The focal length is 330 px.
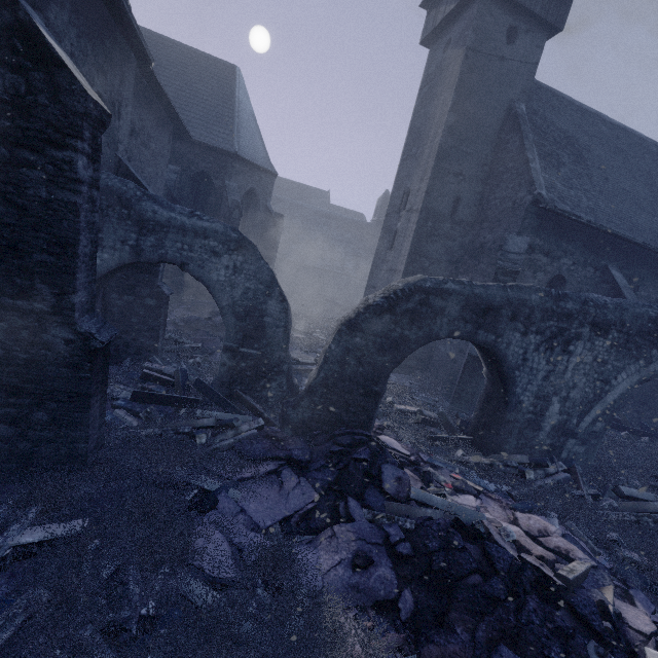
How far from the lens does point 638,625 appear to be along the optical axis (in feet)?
13.5

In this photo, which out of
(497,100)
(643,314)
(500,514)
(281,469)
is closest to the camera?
(281,469)

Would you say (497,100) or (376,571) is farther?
(497,100)

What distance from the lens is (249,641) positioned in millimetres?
3115

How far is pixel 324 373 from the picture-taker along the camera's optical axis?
21.9ft

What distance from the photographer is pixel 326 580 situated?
393 cm

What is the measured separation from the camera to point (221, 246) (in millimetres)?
6789

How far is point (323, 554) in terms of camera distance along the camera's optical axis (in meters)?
4.18

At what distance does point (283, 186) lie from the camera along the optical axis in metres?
46.6

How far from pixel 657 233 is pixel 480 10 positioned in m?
10.6

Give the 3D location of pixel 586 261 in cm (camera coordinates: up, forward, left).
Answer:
(244, 1191, -932)

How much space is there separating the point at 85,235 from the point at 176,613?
4355 millimetres

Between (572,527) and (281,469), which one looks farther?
(572,527)

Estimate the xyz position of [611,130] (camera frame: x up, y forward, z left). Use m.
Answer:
(9.02, 14.91, -12.79)

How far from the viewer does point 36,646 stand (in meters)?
2.62

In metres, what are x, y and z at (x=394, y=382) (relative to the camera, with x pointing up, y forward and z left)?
(-1.88, 11.48, -2.28)

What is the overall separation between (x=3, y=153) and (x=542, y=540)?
30.5 ft

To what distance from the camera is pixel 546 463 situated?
759 centimetres

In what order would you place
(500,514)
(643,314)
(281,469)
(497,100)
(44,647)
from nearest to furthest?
1. (44,647)
2. (281,469)
3. (500,514)
4. (643,314)
5. (497,100)

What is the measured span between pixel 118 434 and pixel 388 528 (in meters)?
4.45

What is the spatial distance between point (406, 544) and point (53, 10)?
8.62m

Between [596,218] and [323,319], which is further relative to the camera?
[323,319]

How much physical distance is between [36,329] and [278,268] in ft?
92.1
